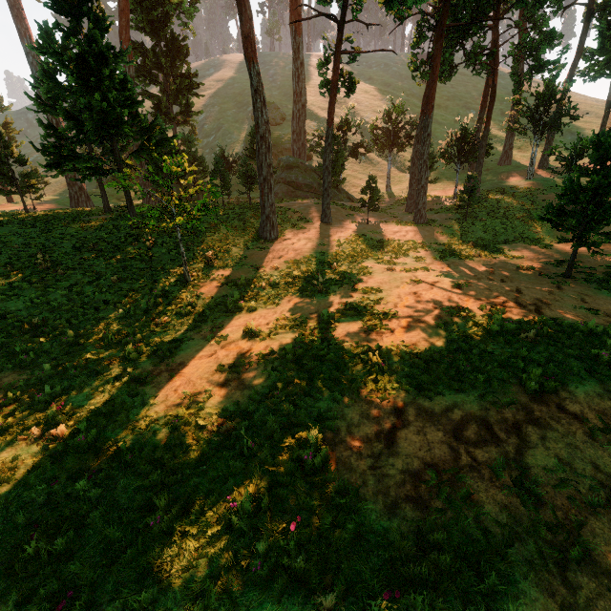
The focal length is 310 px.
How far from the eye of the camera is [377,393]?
690cm

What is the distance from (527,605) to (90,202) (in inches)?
1534

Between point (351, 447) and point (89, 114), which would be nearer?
point (351, 447)

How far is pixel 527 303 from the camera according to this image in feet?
35.1

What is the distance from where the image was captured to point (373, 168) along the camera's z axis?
43.8 meters

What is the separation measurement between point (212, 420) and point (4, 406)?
5.50 metres

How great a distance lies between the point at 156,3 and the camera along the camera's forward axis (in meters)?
29.8

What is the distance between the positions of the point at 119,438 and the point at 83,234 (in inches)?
640

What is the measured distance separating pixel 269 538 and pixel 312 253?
14.6 m

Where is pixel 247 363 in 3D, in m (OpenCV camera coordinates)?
(-1.59, 1.59, 8.42)

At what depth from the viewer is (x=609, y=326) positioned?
8.76 metres

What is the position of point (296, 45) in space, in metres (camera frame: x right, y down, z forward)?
(-0.88, -25.25, 29.66)

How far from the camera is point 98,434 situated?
638cm

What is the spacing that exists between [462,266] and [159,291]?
15.3 m

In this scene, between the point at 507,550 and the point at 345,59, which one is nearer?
the point at 507,550

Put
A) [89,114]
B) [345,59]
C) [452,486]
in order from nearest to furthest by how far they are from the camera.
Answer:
[452,486]
[89,114]
[345,59]

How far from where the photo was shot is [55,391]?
7.82 metres

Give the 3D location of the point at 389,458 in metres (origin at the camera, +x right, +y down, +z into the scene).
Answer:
(1.48, 2.71, 5.40)

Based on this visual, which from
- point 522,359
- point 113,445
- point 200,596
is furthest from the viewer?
point 522,359

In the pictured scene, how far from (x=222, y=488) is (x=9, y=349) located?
29.3 ft

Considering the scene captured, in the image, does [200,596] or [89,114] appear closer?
[200,596]

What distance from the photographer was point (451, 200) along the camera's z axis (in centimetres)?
3138

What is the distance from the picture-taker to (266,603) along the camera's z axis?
374 cm
